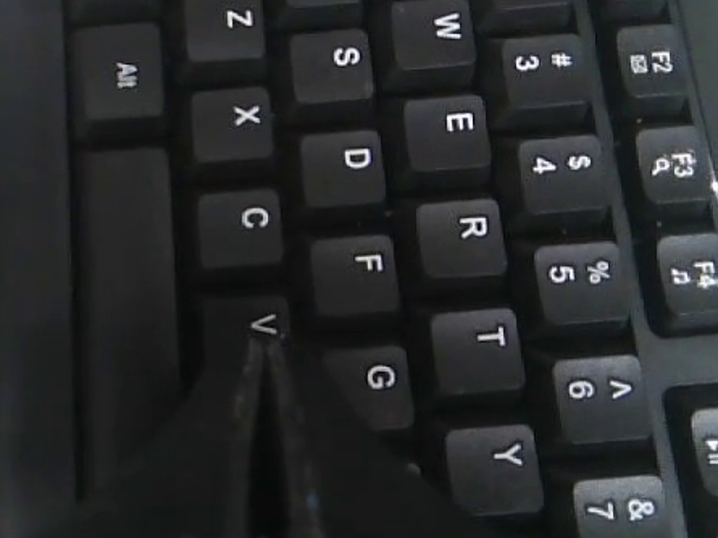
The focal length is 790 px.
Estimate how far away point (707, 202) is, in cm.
13.7
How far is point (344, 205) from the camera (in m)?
0.138
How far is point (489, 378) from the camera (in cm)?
13.1
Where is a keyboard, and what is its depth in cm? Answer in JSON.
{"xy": [413, 117], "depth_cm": 14.1}
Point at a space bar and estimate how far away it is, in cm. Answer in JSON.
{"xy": [128, 359], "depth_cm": 13.4}
